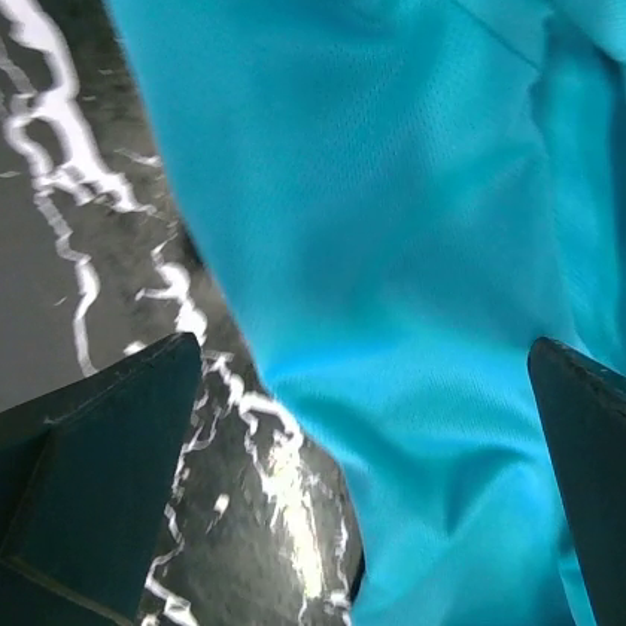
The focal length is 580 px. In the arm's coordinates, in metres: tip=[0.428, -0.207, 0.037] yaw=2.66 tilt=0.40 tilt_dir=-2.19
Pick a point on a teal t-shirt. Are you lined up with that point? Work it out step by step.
Teal t-shirt: at (456, 137)
Where the gripper would land: (361, 314)
Offset right in the picture ≈ 0.022 m
Offset up in the picture ≈ 0.050 m
Picture right, in the arm's axes = (cos(yaw), sin(yaw)) = (cos(2.66), sin(2.66)) = (-0.886, 0.463)
Picture up, in the arm's axes = (-sin(yaw), cos(yaw)) = (-0.463, -0.886)
Move = offset right * picture right + offset up * picture up = 0.022 * (-0.886, 0.463) + 0.050 * (-0.463, -0.886) = (-0.043, -0.034) m
Target = tip + move = (0.428, -0.207) + (-0.043, -0.034) = (0.385, -0.241) m
Distance to move = sqrt((-0.043)^2 + (-0.034)^2) = 0.055 m
Lined up (within 0.02 m)? 0.055 >= 0.02, so no
